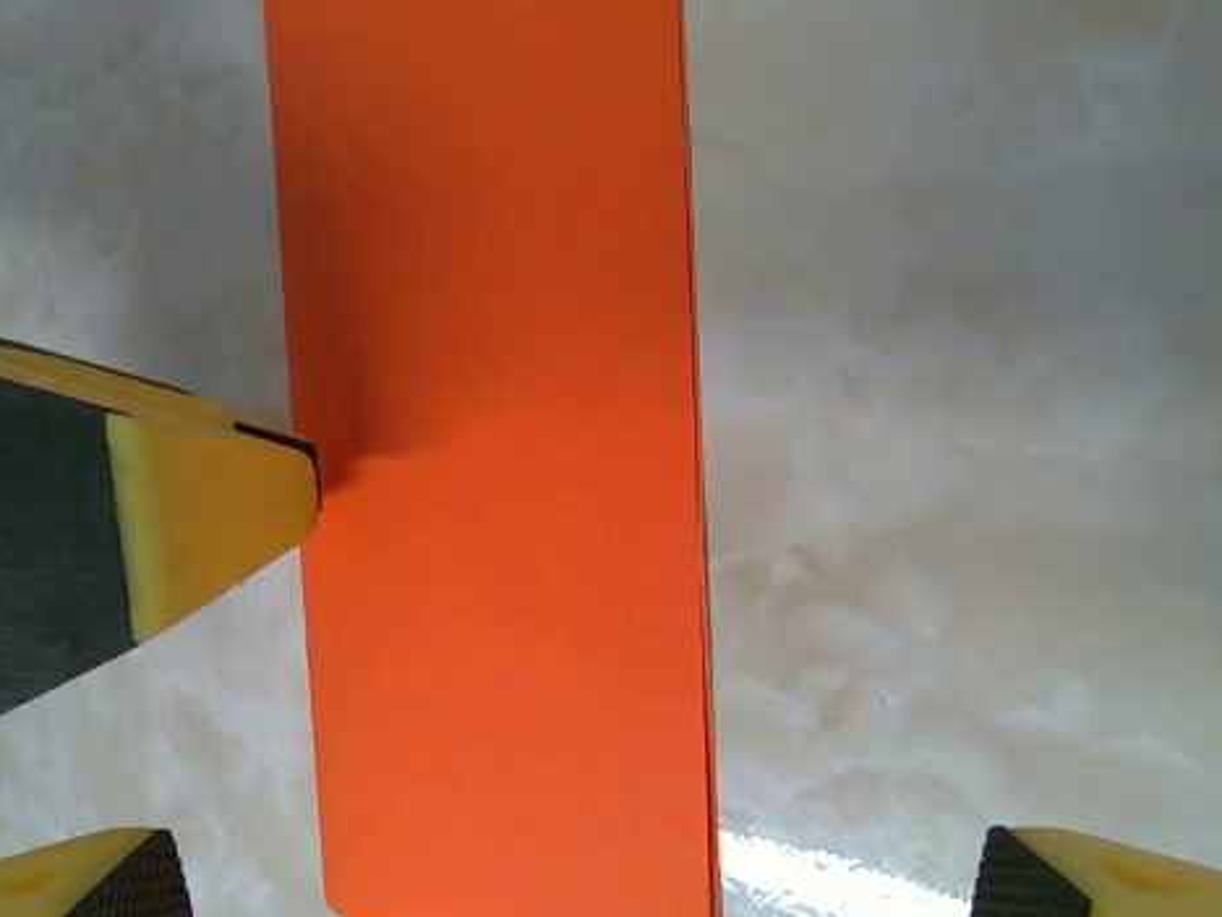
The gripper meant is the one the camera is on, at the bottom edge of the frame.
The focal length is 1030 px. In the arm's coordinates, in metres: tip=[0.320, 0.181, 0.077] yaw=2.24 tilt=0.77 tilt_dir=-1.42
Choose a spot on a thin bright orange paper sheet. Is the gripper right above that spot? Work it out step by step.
Thin bright orange paper sheet: pixel (481, 87)
Where the gripper would land: (885, 707)
Gap right in the picture ~ -0.075 m
Gap up in the picture ~ 0.097 m
Picture right, in the arm's axes = (cos(yaw), sin(yaw)) = (cos(2.24), sin(2.24)) = (-0.620, 0.784)
Picture up, in the arm's axes = (-sin(yaw), cos(yaw)) = (-0.784, -0.620)
Move = gap right * picture right + gap up * picture up = -0.075 * (-0.620, 0.784) + 0.097 * (-0.784, -0.620) = (-0.030, -0.119) m
Goal = tip + move = (0.320, 0.181) + (-0.030, -0.119) = (0.290, 0.062) m
Length of the move = sqrt((-0.030)**2 + (-0.119)**2) = 0.123 m
Lined up (within 0.02 m)? 0.123 >= 0.02, so no
